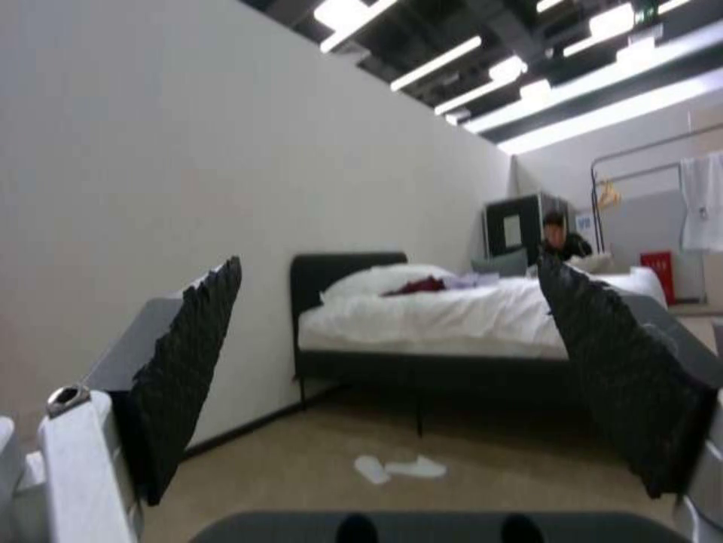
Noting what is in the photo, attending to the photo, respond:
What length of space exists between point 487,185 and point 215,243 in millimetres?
4126

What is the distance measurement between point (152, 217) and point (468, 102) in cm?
721.8

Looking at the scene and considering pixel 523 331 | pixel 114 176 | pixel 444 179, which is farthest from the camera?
pixel 444 179

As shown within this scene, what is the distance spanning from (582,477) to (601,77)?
22.627ft

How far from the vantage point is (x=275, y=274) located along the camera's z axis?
2412mm

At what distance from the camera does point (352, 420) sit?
7.247 feet

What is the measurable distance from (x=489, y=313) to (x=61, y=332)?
185.1cm

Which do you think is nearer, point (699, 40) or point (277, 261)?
point (277, 261)

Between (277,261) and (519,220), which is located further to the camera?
(519,220)

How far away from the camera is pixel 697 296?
4.218 meters

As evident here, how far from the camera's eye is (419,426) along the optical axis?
190.2cm

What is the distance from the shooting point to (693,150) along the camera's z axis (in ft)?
14.593

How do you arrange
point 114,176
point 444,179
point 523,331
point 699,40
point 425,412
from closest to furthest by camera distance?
point 523,331, point 114,176, point 425,412, point 444,179, point 699,40

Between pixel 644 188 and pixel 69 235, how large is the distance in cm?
583.4

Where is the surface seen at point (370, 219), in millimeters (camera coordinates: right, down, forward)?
(71, -345, 3189)

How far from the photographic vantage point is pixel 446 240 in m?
4.218

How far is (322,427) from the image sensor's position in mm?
2142

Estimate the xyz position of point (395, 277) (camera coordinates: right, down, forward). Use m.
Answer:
(0.223, 0.030, 2.542)

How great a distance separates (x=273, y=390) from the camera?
2.351 m

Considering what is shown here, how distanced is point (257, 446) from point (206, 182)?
1147 mm

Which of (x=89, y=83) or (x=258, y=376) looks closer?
(x=89, y=83)

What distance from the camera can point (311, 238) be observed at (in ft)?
8.738

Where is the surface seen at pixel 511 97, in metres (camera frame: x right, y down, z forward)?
(3.024, -2.654, 7.427)
